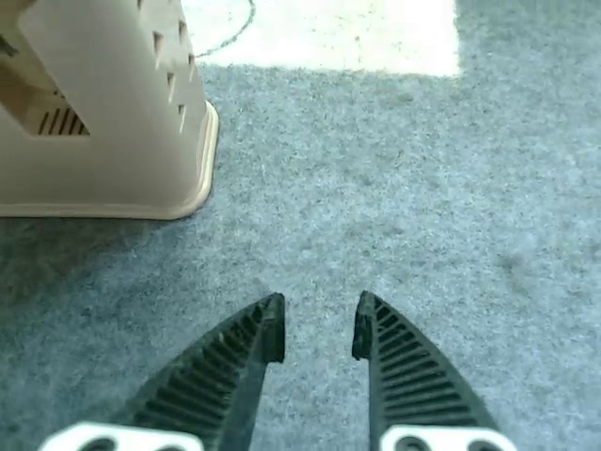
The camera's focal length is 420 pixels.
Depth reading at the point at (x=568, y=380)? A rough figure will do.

Looks like 7 in.

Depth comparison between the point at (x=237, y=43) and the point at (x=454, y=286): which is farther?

The point at (x=237, y=43) is the farther one.

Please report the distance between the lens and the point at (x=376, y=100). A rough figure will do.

I'd say 9 in.

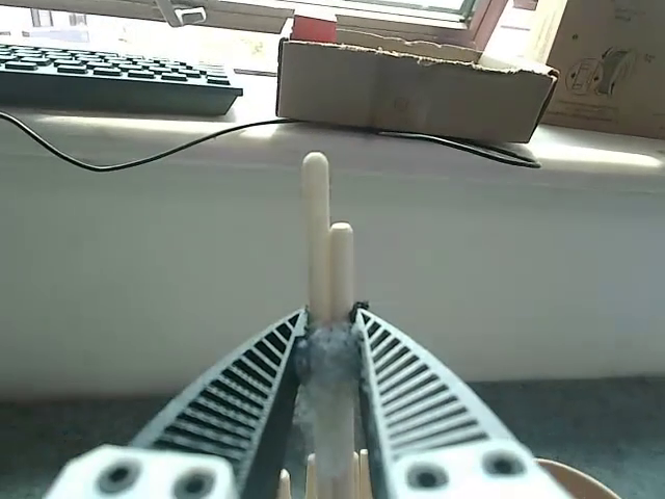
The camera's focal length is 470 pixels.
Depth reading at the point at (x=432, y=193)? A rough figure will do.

Looks like 15 in.

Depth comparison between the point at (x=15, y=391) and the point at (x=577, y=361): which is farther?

The point at (x=577, y=361) is the farther one.

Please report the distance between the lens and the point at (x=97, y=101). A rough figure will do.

I'd say 12 in.

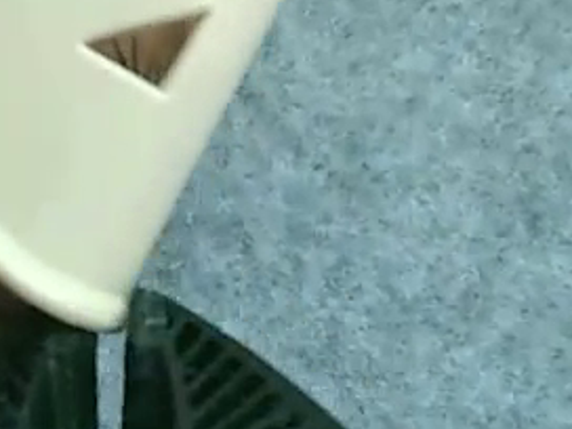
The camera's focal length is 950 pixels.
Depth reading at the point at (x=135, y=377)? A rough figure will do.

Looks like 5 in.

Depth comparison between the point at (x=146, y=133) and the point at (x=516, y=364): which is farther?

The point at (x=516, y=364) is the farther one.

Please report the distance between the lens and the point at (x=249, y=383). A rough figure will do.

I'd say 4 in.

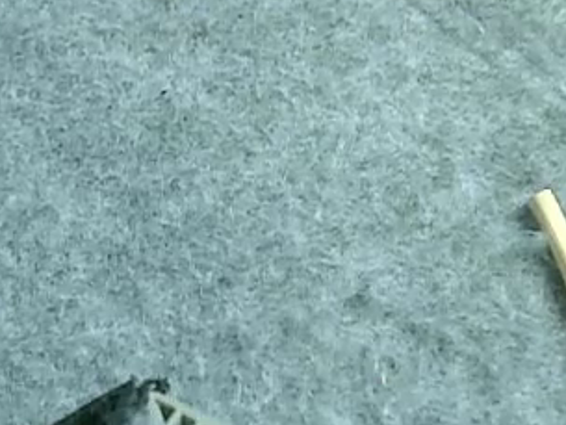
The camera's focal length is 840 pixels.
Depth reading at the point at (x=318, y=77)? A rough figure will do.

Looks like 7 in.

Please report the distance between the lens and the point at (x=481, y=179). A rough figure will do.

I'd say 7 in.

